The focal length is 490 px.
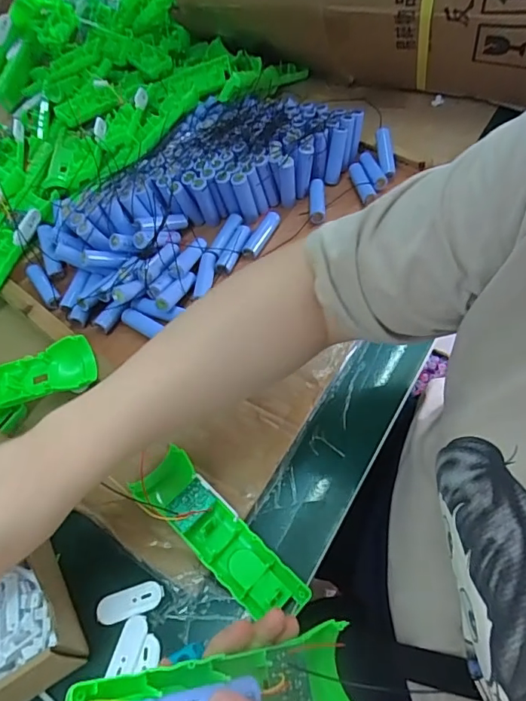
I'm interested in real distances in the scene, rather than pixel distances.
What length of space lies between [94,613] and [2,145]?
66.1 centimetres

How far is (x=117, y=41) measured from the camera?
779 mm

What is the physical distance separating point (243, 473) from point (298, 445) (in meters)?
0.056

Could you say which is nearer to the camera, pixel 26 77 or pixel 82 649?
pixel 82 649

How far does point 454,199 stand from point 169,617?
34.8cm

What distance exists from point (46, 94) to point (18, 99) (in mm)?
72

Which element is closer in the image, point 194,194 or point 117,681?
point 117,681

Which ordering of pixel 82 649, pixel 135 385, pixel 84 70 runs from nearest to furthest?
pixel 135 385 < pixel 82 649 < pixel 84 70

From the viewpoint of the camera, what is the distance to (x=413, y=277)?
29.3cm

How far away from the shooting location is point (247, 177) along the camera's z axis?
0.551 metres

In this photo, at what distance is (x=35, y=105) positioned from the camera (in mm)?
788

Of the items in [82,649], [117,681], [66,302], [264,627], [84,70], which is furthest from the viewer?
[84,70]

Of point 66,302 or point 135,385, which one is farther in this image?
point 66,302

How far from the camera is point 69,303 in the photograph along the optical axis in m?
0.530

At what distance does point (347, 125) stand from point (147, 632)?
563 mm

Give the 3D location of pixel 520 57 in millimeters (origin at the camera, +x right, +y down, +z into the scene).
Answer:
(314, -358, 597)

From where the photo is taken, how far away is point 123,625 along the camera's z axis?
36.4cm

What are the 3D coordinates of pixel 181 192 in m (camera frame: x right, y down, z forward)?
(-0.093, -0.180, 0.557)

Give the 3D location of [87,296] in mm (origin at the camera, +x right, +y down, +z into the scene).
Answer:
(-181, -55, 502)

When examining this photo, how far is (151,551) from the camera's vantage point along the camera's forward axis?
1.285 ft

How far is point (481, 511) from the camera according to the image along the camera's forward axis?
265 mm

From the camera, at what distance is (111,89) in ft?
2.350

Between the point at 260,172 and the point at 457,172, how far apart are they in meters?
0.321
